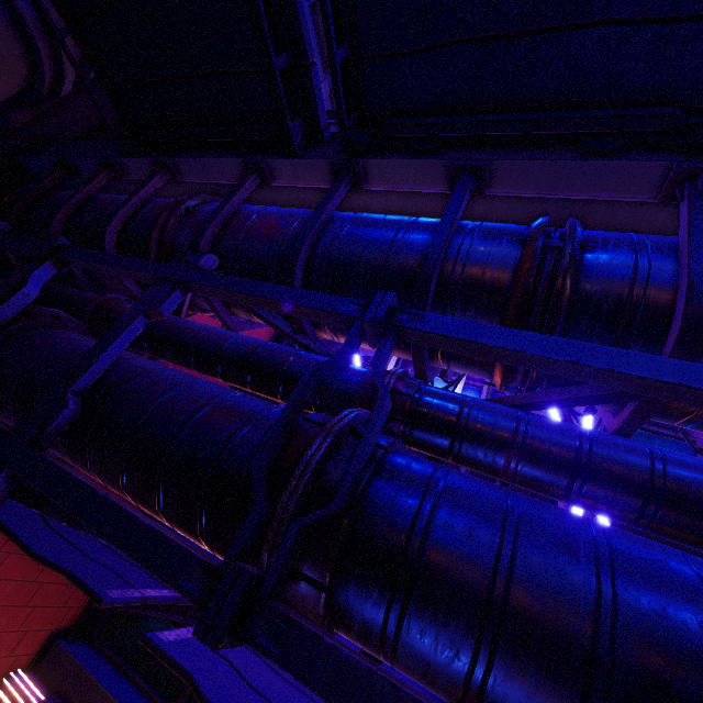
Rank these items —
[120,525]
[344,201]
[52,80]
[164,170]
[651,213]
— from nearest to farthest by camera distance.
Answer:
[120,525] < [651,213] < [344,201] < [164,170] < [52,80]

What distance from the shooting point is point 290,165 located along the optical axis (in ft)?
15.9

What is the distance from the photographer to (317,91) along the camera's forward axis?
446 cm

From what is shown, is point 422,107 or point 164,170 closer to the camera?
point 422,107

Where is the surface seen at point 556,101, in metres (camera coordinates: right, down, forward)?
(2.01, -2.45, 3.45)

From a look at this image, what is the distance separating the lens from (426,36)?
3.55m

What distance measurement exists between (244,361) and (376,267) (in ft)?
6.47

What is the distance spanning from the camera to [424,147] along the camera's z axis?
4039mm

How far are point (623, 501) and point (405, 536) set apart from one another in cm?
189

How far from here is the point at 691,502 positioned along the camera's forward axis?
2.58 meters

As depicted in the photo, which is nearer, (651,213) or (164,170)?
(651,213)

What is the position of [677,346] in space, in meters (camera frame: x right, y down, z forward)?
(2.34, -0.04, 2.52)

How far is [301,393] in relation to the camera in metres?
2.67

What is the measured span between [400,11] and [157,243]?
163 inches

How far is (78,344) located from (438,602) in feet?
15.1

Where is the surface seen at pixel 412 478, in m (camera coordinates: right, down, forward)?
(0.43, 0.89, 2.45)

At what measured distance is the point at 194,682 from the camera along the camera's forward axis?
4.16m

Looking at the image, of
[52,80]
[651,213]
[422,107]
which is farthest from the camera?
[52,80]

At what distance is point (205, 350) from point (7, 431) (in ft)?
6.60

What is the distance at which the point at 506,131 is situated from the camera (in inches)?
143

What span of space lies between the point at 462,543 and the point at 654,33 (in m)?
4.26

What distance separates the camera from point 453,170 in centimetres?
390

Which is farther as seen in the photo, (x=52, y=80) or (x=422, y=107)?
(x=52, y=80)
